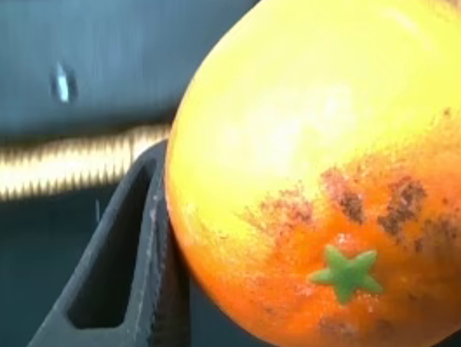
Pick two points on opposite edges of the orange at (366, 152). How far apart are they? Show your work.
Real span: about 6.2 cm
Opposite edges: (272, 342), (442, 2)
Span in the image = sqrt((442 - 272)^2 + (342 - 2)^2) = 380 px
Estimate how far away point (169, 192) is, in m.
0.093
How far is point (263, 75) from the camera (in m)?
0.083
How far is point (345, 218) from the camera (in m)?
0.078
